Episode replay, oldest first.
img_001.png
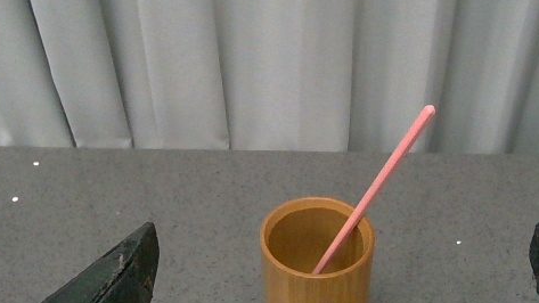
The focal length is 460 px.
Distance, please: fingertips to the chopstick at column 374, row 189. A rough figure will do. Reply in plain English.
Estimated at 22 centimetres.

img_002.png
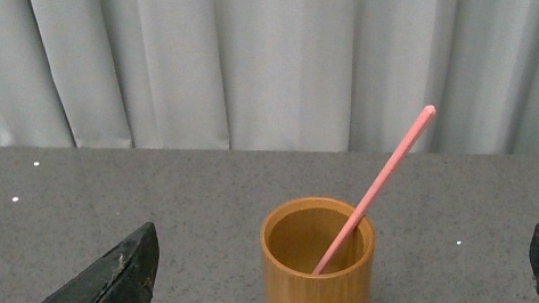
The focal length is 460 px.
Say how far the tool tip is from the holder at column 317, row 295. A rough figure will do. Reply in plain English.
Close to 21 centimetres.

